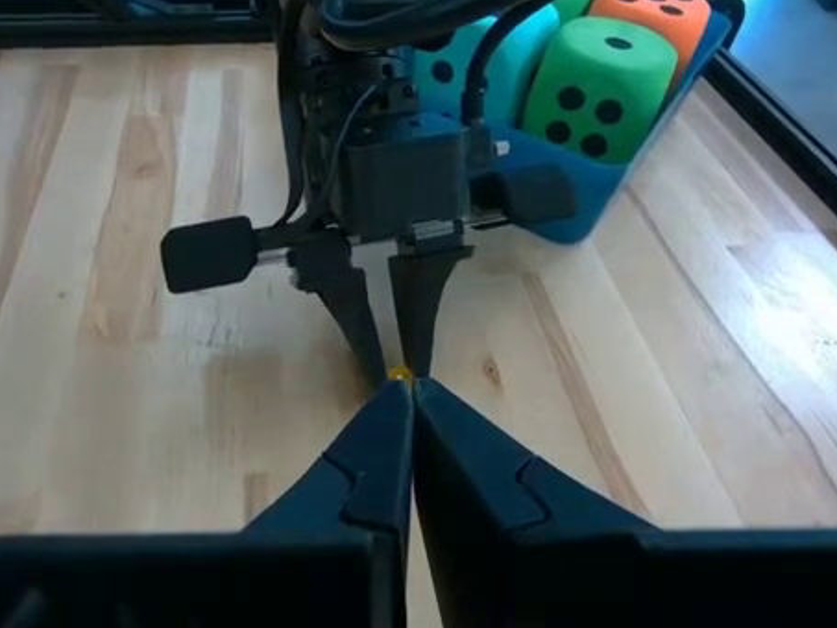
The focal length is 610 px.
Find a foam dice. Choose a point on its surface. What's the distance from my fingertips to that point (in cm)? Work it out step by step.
Where the fingertips would meet: at (422, 415), depth ≈ 10.9 cm
Foam dice: at (599, 85), depth ≈ 37.1 cm
Forward = object depth - fingertip depth = 37.1 - 10.9 = 26.2 cm
Right of the fingertips ≈ 13.5 cm
Down from the fingertips ≈ -15.9 cm
Total distance = √(forward² + right² + down²) = √(26.2² + 13.5² + (-15.9)²) = 33.5 cm
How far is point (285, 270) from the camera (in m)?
0.355
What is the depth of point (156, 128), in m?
0.444
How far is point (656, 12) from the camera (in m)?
0.414
